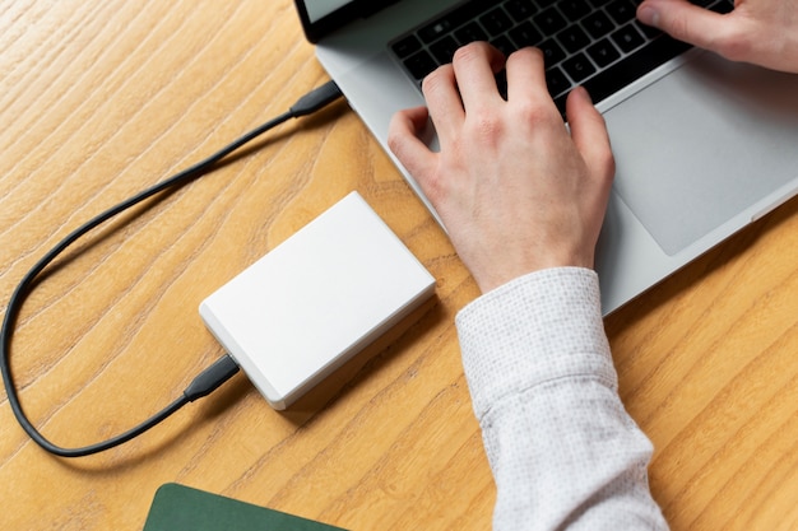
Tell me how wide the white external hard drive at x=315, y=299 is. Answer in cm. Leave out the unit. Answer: 8.0
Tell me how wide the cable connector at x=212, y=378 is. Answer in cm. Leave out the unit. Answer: 1.3
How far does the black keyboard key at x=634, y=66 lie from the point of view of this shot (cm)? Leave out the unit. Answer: 84.9
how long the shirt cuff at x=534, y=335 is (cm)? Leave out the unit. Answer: 8.8
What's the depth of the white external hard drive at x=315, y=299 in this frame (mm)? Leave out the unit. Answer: 790
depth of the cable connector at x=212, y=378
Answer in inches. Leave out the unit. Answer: 31.0
